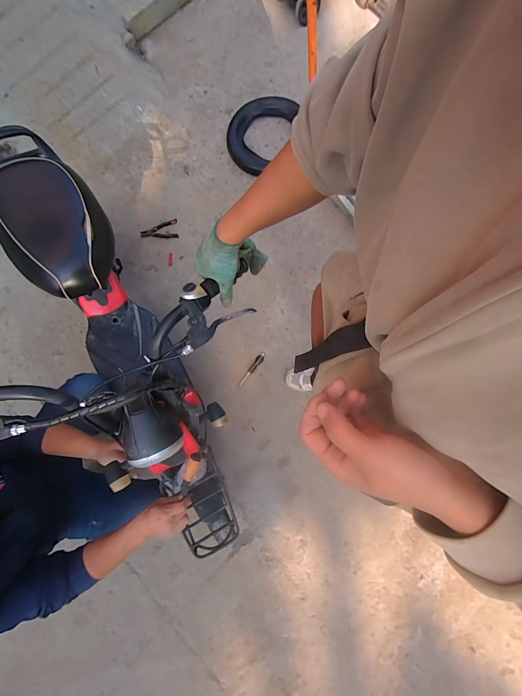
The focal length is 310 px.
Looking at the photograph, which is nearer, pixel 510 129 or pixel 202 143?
pixel 510 129

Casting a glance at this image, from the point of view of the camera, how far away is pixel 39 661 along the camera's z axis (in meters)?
1.119

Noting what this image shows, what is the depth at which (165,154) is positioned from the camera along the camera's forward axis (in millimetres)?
1665

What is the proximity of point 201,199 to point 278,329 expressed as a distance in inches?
30.43

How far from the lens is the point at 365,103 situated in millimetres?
254

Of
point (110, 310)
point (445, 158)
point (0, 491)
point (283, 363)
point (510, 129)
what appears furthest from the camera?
point (283, 363)

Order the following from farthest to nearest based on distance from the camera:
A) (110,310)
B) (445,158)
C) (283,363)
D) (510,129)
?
(283,363)
(110,310)
(445,158)
(510,129)

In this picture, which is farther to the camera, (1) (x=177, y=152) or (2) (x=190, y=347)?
(1) (x=177, y=152)

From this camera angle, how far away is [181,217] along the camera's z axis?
1.556 meters

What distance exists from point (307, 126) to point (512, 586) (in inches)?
17.23

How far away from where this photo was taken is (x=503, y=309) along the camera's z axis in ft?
0.460

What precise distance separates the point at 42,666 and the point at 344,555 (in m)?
1.171

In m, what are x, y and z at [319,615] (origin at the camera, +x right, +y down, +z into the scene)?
(0.228, 1.038, 1.210)

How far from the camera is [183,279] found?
151.2 centimetres

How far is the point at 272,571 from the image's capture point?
124.2 cm

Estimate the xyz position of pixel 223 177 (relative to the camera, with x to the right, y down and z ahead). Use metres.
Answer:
(-0.194, -0.883, 1.616)

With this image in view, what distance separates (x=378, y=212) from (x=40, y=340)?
1.654 m

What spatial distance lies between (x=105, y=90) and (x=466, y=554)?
2.155 m

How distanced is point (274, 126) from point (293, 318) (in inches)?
40.83

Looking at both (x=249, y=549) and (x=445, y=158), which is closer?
(x=445, y=158)

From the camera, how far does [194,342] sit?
0.541 meters

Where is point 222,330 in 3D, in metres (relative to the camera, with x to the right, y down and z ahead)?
(-0.183, -0.083, 1.466)

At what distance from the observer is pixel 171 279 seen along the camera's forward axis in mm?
1500
